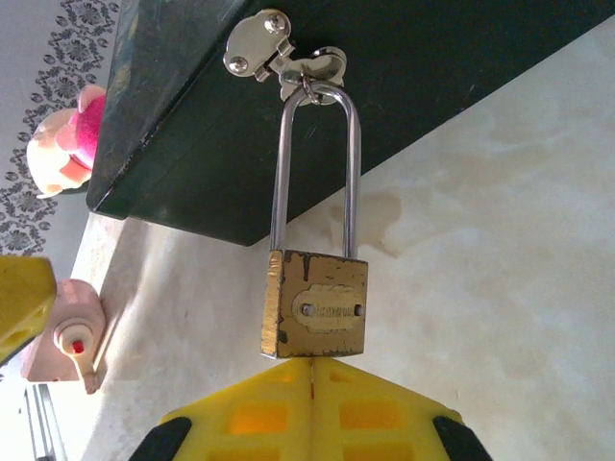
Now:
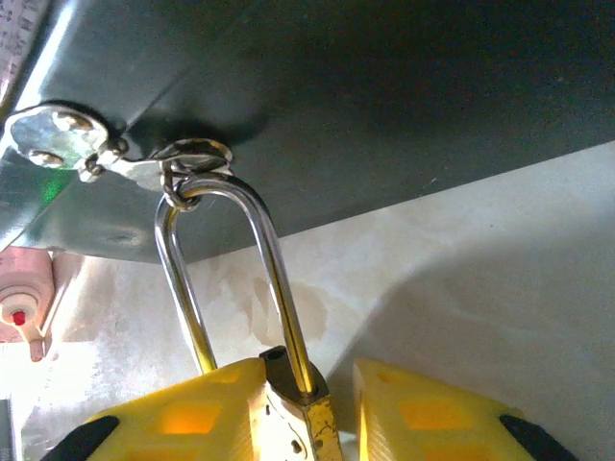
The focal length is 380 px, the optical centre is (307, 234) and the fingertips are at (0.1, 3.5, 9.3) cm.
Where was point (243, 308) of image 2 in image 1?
[323, 234]
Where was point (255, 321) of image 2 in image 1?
[335, 237]
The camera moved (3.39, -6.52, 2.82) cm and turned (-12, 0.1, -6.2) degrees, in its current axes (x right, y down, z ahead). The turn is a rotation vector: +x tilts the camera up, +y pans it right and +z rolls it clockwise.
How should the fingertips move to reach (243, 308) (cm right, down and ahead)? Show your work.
Match in image 1: (323, 234)
Lens distortion: small
Without the rotation = (323, 234) rotated by (12, -0.1, 6.2) degrees = (327, 155)
Disparity in y = 155 - 308 = -153 px
Pixels from centre = 155 - 234 = -79 px
Depth = (focal length * move down - pixels from centre * move ahead) / disparity = (380 * (-6.52) - (-79) * 2.82) / (-153) = (-2477.6 - (-222.78)) / (-153) = -2254.82 / (-153) = 14.7 cm
Right of the camera = (x - centre x) * depth / focal length = (243 - 307) * 14.7 / 380 = -2.5 cm
Down from the camera = (y - centre y) * depth / focal length = (308 - 234) * 14.7 / 380 = 2.9 cm
Offset = (right, down, depth) - fingertips = (-2.5, 2.9, 14.7) - (0.1, 3.5, 9.3) = (-2.6, -0.6, 5.4) cm
Between the fingers? no
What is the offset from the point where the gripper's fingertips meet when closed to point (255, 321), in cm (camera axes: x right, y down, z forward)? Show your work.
Match in image 1: (335, 237)
Lens distortion: small
Without the rotation = (335, 237) rotated by (12, -0.1, 6.2) degrees = (339, 160)
Disparity in y = 160 - 321 = -161 px
Pixels from centre = 160 - 234 = -74 px
Depth = (focal length * move down - pixels from centre * move ahead) / disparity = (380 * (-6.52) - (-74) * 2.82) / (-161) = (-2477.6 - (-208.68)) / (-161) = -2268.92 / (-161) = 14.1 cm
Right of the camera = (x - centre x) * depth / focal length = (255 - 307) * 14.1 / 380 = -1.9 cm
Down from the camera = (y - centre y) * depth / focal length = (321 - 234) * 14.1 / 380 = 3.2 cm
Offset = (right, down, depth) - fingertips = (-1.9, 3.2, 14.1) - (0.1, 3.5, 9.3) = (-2.0, -0.3, 4.8) cm
Between the fingers? no
